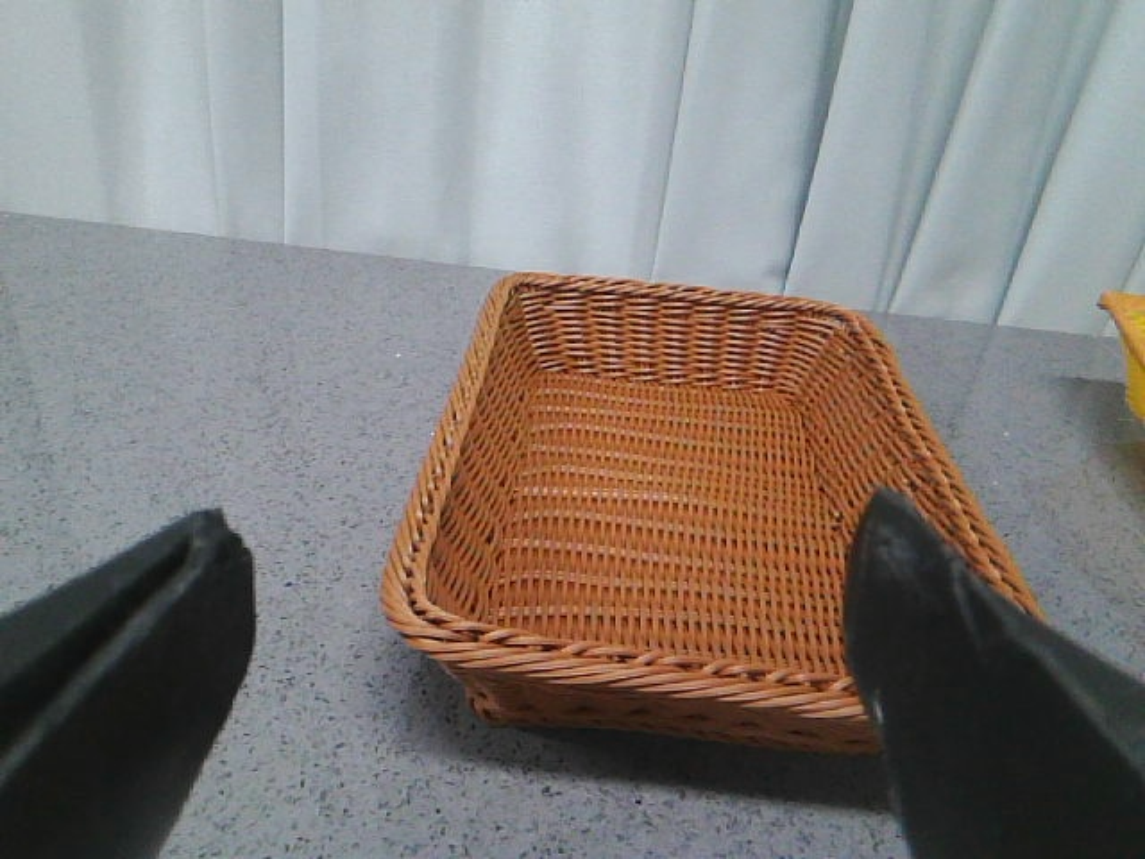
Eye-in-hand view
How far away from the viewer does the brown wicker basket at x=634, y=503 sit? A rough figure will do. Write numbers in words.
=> Four hundred fifty-two millimetres
